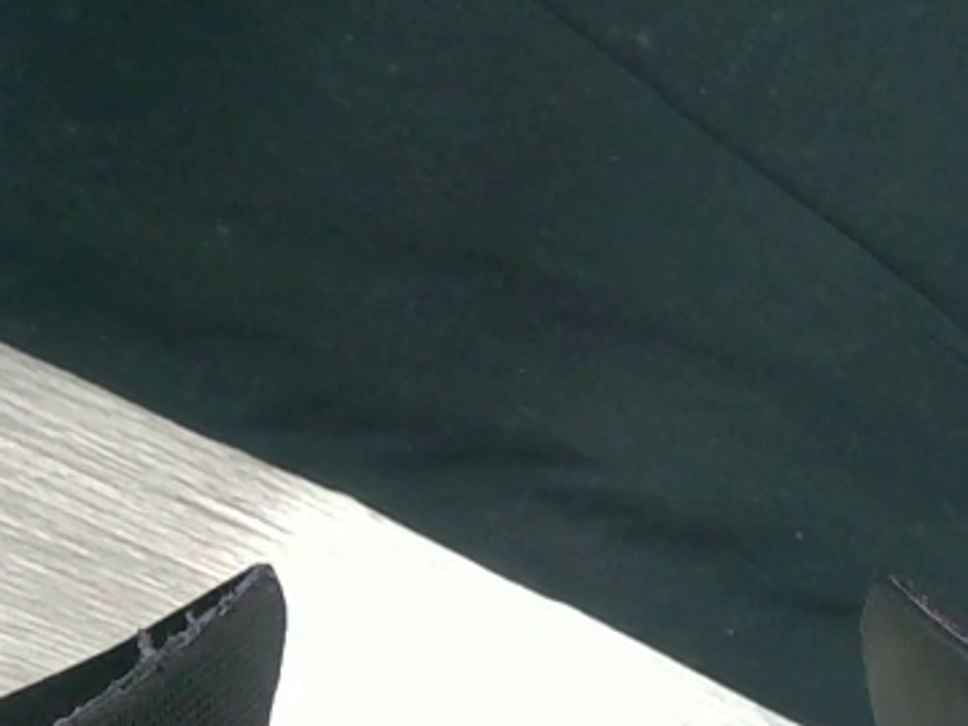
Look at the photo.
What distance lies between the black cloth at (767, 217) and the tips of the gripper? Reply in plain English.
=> Around 15.8 cm to the black cloth at (767, 217).
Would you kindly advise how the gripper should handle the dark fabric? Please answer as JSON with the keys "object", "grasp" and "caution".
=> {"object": "dark fabric", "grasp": "pinch a fold or an edge between the fingers", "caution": "lift slowly so that it does not slip or snag"}
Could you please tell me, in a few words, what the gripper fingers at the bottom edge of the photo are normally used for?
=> Grasping and holding objects
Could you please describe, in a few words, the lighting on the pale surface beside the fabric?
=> Very bright, with an overexposed patch
